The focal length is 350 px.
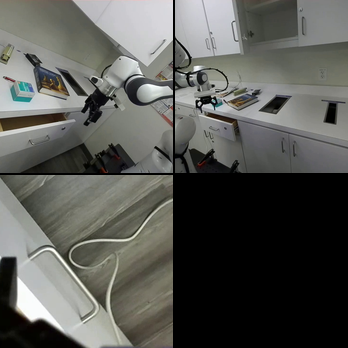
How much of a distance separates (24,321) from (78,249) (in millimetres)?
1078

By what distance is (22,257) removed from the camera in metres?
0.353

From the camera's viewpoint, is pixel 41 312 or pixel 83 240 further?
pixel 83 240

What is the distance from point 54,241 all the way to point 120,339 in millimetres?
427

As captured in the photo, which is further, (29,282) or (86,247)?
(86,247)

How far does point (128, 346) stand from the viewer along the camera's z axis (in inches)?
52.43

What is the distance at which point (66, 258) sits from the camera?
1.188 meters

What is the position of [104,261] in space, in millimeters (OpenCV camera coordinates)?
(60, -2, 1214)

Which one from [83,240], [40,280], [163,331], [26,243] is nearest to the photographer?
[40,280]

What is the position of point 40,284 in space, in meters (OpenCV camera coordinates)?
(-0.047, 0.023, 0.356)

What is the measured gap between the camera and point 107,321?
125.7cm

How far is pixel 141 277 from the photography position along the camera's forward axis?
4.156 ft

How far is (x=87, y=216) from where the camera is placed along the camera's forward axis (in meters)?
1.141

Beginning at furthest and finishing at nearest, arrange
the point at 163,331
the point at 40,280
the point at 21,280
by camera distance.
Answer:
the point at 163,331, the point at 40,280, the point at 21,280

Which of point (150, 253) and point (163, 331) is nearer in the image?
point (150, 253)

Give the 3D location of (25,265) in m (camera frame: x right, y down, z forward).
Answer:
(-0.061, 0.004, 0.347)

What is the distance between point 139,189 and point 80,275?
0.351 meters

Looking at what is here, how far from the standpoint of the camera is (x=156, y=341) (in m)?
1.382

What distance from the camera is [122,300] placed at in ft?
4.228

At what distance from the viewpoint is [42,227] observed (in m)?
1.125

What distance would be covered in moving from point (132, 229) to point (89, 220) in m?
0.152

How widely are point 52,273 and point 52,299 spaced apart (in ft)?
0.269

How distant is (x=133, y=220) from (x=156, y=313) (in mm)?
372
